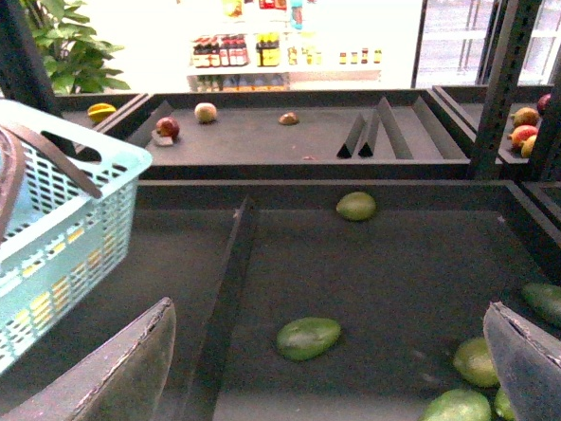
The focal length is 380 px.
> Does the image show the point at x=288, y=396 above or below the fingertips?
below
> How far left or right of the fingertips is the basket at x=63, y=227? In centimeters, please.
left 27.1
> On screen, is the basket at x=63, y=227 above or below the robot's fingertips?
above
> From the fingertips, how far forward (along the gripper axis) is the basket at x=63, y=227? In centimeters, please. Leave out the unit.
28.4
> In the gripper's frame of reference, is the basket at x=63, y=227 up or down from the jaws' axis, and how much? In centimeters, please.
down 13.5
